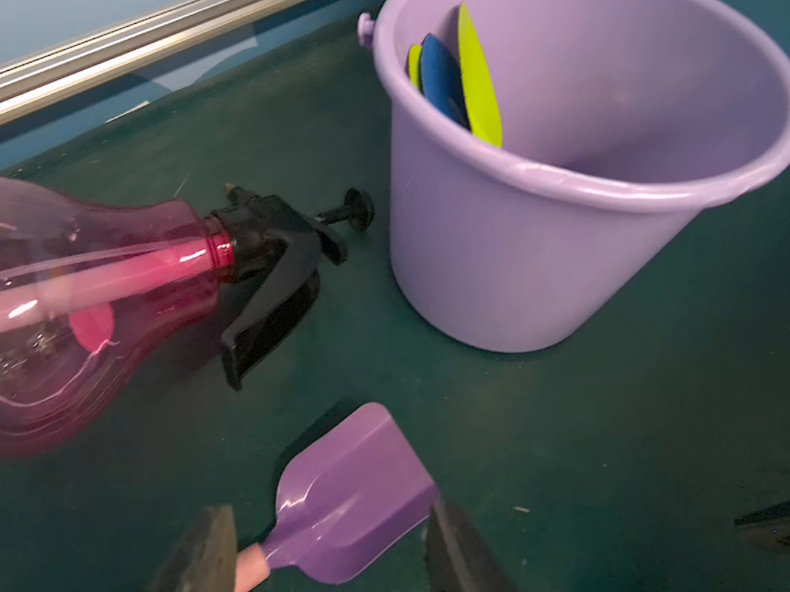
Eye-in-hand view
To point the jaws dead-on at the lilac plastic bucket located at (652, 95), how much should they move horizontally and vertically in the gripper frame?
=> right by 20.7 cm; up by 2.3 cm
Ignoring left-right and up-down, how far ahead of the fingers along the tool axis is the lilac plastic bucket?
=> 25.5 cm
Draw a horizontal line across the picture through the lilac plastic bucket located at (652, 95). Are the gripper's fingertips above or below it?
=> below
